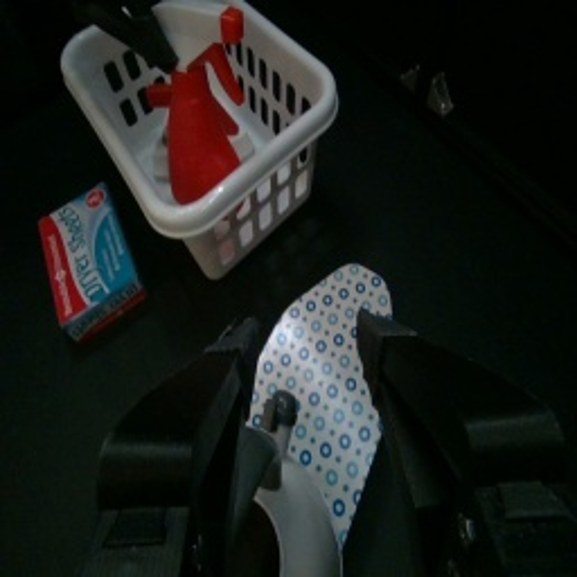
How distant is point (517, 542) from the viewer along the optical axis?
0.053 m

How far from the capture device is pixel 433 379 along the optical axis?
7.2 cm

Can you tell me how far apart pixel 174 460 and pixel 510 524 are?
0.177 feet

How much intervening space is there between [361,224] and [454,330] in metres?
0.125

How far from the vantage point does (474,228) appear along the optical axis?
0.382m

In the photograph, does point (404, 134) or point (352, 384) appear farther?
point (404, 134)

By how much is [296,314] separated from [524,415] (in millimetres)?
271

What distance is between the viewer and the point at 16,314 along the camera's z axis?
1.165 ft

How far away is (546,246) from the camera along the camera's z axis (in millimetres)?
369

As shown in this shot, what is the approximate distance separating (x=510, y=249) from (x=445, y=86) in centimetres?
17.9

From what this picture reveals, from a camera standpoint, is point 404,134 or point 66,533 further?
point 404,134

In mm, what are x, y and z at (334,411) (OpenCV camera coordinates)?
(36, 76, 289)

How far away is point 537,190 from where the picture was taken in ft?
1.285

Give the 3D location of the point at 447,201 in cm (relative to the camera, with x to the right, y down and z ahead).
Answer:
(17.8, -7.2, 39.9)

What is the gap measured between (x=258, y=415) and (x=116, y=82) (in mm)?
352

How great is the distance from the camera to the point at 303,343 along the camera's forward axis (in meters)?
0.317

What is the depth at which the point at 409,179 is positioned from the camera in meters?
0.416

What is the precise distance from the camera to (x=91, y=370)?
1.069ft

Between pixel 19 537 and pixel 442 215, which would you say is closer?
pixel 19 537

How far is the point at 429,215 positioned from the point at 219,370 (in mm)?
359

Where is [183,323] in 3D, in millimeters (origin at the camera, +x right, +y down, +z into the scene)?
(-103, 27, 343)
